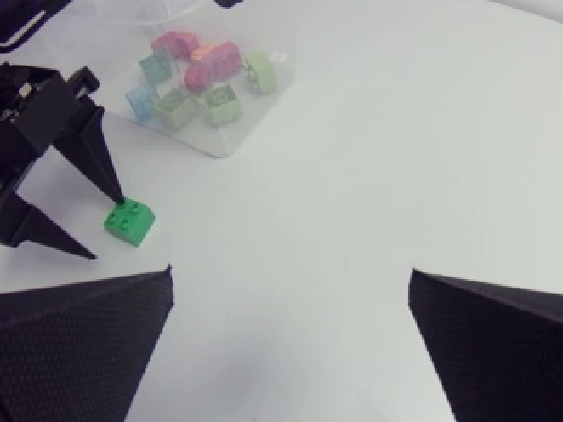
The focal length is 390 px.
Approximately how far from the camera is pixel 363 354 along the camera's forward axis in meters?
0.242

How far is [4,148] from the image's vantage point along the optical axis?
18.3cm

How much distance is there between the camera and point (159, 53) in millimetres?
253

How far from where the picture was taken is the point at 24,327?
47mm

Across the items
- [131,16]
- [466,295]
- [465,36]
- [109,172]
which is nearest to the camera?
[466,295]

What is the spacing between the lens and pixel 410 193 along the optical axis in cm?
30.5

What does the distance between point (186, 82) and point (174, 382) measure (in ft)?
0.706

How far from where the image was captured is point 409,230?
287 mm

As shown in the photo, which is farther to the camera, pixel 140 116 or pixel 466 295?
pixel 140 116

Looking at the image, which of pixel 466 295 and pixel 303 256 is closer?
pixel 466 295

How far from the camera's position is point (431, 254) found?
27.3 cm

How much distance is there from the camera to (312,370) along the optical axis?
0.792ft

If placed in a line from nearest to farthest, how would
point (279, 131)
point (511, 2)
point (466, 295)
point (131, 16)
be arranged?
point (466, 295) < point (131, 16) < point (279, 131) < point (511, 2)

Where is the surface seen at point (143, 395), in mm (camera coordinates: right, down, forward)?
(-98, 133, 242)

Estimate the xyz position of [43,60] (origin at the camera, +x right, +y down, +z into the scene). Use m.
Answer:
(-0.414, -0.249, 0.539)

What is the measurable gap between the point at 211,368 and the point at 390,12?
0.473m

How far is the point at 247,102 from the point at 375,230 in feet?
0.521

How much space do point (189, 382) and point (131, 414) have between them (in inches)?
2.04

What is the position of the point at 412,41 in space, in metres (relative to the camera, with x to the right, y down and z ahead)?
(0.158, -0.204, 0.418)

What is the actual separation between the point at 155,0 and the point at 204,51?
0.216 ft

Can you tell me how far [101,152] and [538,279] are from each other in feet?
1.140

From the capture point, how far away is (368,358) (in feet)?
0.789

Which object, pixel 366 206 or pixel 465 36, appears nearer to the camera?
pixel 366 206
